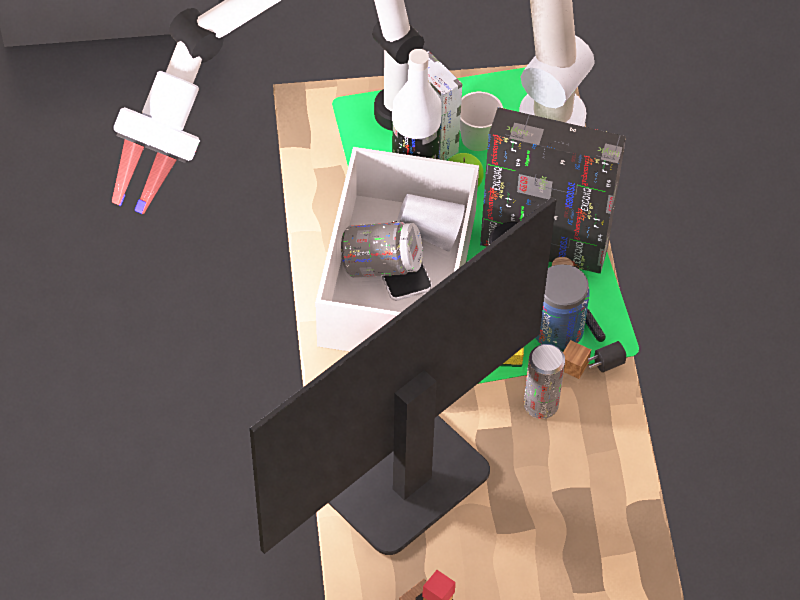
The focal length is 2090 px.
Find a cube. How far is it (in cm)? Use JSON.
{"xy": [576, 359], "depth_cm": 316.7}
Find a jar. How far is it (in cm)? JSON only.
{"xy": [564, 306], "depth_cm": 311.8}
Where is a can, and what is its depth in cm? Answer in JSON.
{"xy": [544, 381], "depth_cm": 305.8}
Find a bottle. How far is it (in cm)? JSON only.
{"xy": [417, 112], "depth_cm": 321.5}
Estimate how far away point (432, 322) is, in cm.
278.8
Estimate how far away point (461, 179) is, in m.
3.293
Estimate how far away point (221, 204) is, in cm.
441.8
